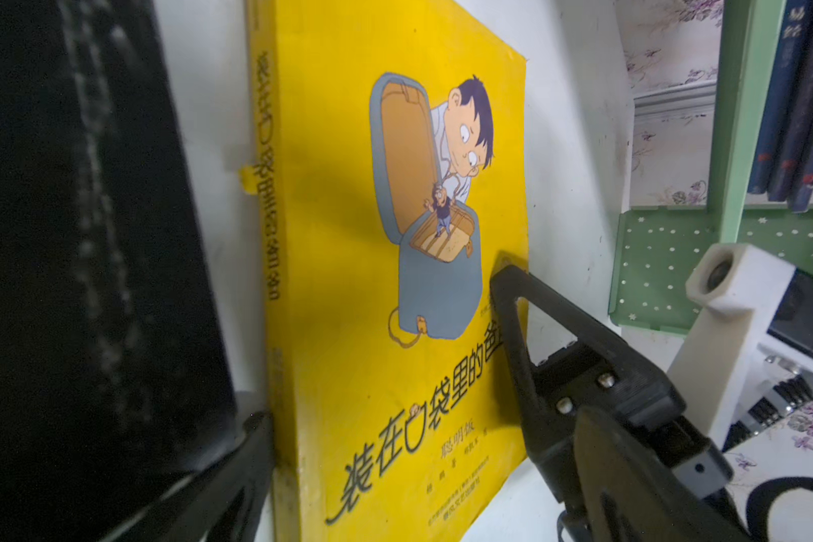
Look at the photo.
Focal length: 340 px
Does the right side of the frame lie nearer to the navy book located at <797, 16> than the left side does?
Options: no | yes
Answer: yes
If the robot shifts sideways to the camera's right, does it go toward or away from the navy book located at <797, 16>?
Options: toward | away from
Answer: toward
